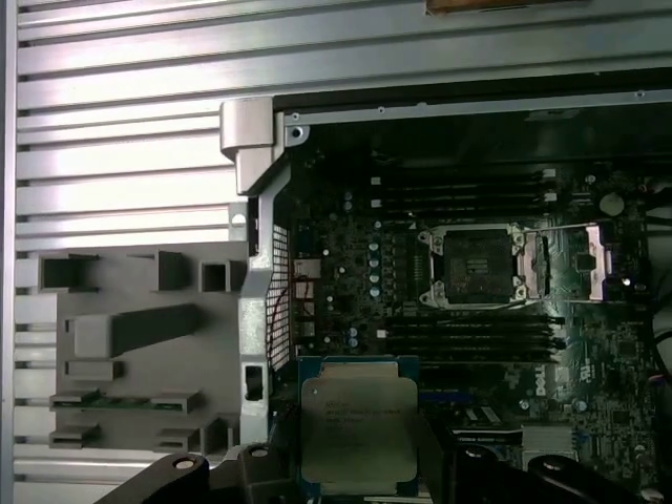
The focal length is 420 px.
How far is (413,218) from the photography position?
37.9 cm

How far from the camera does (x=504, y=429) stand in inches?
11.63

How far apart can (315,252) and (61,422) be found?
12.71 inches

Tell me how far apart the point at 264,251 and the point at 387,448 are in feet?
0.470

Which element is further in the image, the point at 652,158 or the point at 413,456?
the point at 652,158

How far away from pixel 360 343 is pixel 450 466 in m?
0.272

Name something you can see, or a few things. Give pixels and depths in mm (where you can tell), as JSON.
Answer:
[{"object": "cpu", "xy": [359, 425], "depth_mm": 151}, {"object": "fixture", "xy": [138, 348]}, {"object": "socket", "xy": [482, 266], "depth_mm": 368}, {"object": "case wall", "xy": [253, 316], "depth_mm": 239}]

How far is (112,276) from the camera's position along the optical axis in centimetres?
43.1

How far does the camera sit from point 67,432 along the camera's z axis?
408 mm

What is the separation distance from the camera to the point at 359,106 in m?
0.238

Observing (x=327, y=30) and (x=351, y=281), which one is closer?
(x=351, y=281)

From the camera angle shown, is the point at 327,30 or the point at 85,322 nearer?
the point at 85,322

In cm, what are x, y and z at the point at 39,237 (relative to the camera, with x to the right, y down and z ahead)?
(-32.5, -2.2, 45.3)

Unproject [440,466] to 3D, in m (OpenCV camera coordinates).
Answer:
(0.029, 0.058, 0.114)

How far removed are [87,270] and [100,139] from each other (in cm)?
14.3

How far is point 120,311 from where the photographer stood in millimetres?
428

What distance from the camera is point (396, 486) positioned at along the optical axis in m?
0.152

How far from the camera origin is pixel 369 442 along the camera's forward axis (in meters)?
0.151
